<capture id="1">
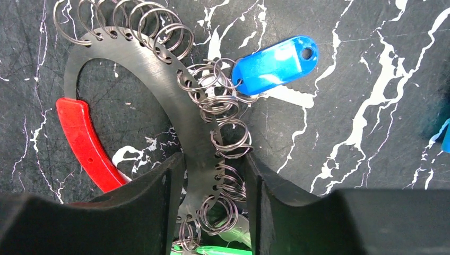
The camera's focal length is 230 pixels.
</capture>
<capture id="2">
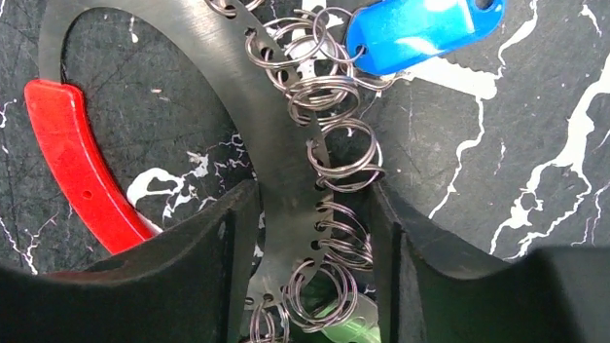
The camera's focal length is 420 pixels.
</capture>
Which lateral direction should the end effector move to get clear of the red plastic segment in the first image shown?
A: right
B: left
A: right
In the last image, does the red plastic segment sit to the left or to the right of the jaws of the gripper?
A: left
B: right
A: left
